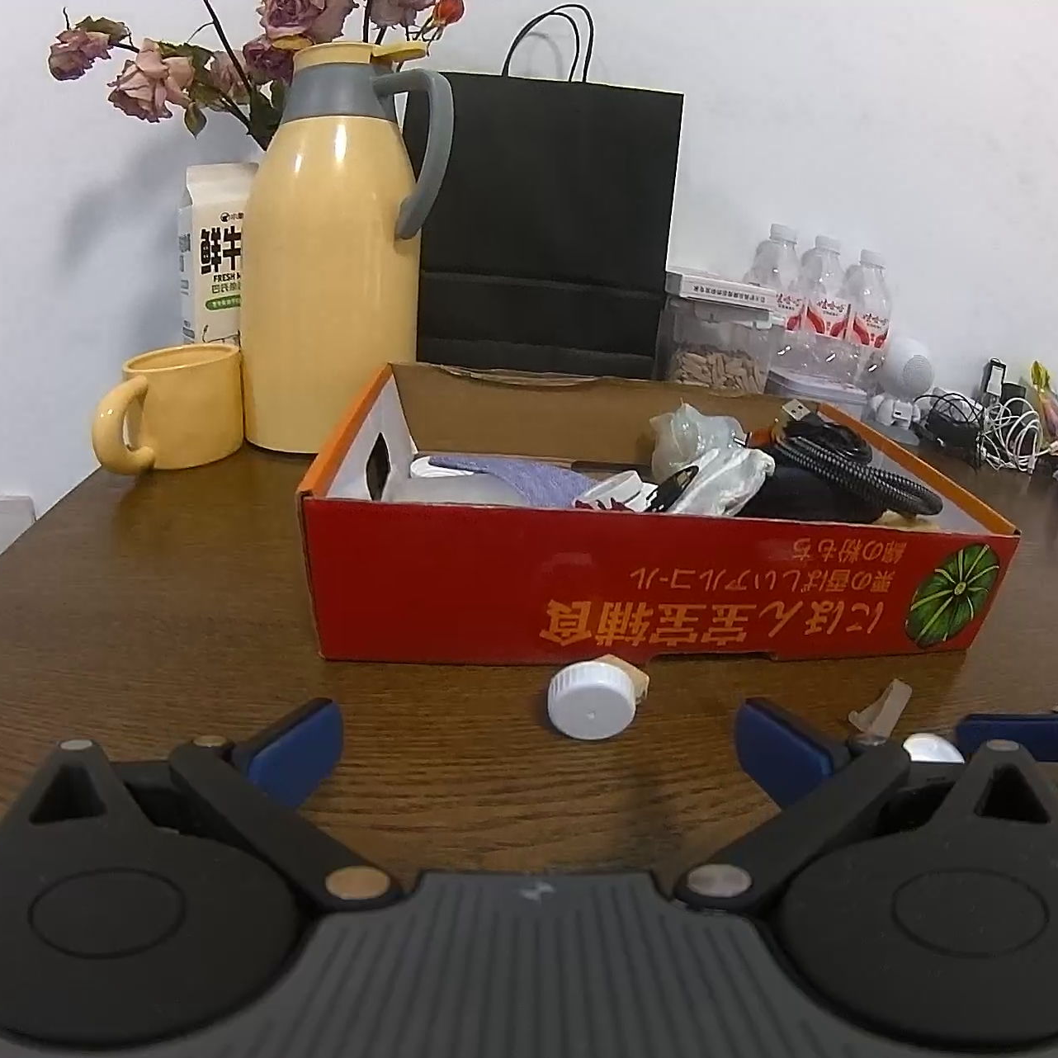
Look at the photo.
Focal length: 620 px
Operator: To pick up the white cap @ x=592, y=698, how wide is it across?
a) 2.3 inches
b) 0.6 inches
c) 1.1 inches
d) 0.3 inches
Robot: c)
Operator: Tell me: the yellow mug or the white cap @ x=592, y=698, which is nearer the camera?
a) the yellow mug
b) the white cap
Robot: b)
